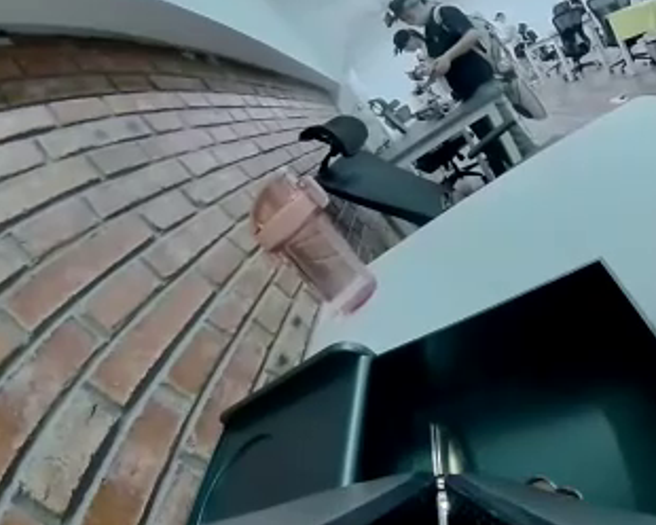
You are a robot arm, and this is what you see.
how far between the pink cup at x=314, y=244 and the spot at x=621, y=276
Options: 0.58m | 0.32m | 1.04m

0.32m

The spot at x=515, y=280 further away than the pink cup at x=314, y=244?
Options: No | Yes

No

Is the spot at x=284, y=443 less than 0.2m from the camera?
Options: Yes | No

Yes

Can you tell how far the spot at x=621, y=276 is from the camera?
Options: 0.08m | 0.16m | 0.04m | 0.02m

0.16m

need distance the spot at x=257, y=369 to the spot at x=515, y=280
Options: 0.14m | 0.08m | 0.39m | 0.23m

0.39m

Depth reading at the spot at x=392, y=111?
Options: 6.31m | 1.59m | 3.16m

3.16m

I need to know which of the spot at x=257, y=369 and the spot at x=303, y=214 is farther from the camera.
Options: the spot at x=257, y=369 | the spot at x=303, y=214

the spot at x=257, y=369

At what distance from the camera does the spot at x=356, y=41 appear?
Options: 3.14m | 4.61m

3.14m

